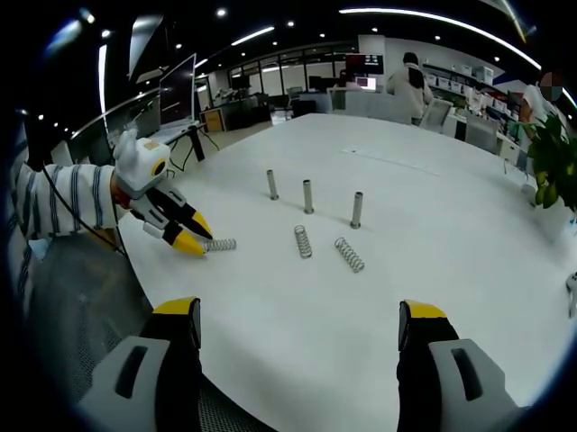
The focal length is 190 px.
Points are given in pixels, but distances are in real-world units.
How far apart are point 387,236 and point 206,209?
1.117 feet

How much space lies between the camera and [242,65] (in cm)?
435.2

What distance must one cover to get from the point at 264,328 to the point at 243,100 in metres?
5.410

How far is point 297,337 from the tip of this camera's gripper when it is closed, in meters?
0.072

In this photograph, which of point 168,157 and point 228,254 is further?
point 228,254

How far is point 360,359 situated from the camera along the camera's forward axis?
0.463ft

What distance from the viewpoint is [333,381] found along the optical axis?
12.8 cm

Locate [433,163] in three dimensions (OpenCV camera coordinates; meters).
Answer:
(0.408, -0.171, 0.445)

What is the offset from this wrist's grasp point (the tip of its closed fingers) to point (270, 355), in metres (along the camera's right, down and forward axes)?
(-0.029, 0.073, 0.029)

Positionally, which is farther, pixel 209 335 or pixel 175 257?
pixel 175 257

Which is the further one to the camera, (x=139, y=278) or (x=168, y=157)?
(x=139, y=278)

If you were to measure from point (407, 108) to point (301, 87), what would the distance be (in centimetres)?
469.1

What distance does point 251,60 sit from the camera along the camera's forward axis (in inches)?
165.71

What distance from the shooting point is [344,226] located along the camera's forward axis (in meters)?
0.286

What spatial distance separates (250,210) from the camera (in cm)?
34.2

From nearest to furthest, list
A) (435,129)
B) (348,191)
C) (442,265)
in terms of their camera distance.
(442,265)
(348,191)
(435,129)

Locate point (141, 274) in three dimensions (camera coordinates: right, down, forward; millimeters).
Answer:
(-269, 95, 240)

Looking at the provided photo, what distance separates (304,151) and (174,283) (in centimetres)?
47.9

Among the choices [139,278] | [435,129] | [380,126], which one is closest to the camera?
[139,278]

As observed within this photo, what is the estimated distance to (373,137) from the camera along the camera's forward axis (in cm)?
63.0

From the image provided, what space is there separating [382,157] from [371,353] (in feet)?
1.594

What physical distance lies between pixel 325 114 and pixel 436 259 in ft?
3.609

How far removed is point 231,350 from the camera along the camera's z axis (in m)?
0.159

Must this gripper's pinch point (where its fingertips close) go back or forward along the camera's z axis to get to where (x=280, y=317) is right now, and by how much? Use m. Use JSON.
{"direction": "forward", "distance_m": 0.062}

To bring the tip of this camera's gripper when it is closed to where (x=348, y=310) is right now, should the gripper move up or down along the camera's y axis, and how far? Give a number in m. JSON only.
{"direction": "down", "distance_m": 0.036}

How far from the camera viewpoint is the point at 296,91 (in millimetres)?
4543

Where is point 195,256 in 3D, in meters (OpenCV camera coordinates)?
(-0.159, 0.056, 0.267)
